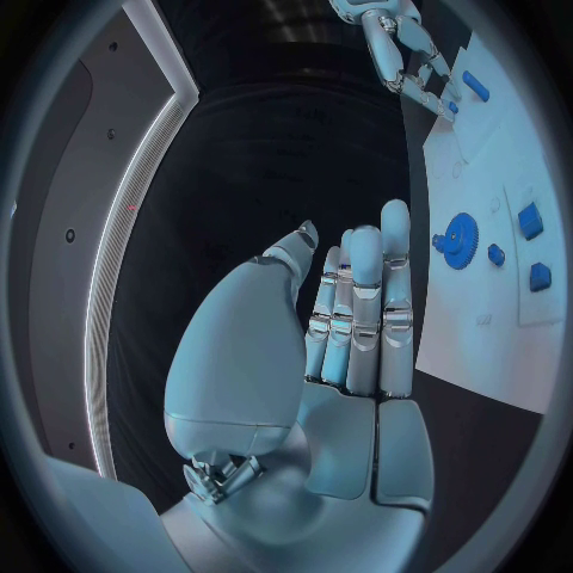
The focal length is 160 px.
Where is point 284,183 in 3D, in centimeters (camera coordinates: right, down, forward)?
(-2.2, -38.9, 70.0)

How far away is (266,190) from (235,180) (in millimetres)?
199

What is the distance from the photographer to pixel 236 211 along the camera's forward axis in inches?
28.51

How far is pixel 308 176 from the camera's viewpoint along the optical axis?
0.68 metres

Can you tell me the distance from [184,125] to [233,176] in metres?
1.04

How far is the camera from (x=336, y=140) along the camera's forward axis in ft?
2.25

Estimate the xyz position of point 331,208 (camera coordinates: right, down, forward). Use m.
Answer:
(0.178, -0.268, 0.645)

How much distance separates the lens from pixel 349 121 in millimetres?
685

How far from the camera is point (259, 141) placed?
0.77 metres

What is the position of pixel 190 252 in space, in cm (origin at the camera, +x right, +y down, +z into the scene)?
(-51.8, -14.4, 74.8)

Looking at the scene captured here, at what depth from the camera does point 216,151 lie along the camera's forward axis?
83.7cm

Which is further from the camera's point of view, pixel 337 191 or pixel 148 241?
pixel 148 241

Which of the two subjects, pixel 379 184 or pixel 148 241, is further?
pixel 148 241

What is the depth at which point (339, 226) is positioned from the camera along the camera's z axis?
0.63 m

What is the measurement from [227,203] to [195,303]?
43.0cm

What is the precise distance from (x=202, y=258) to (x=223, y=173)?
407mm

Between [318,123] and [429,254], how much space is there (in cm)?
84.8

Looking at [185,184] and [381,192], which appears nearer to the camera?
[381,192]

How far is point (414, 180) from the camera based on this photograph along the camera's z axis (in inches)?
11.48

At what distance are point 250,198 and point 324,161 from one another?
0.39 metres

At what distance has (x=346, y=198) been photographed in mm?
638
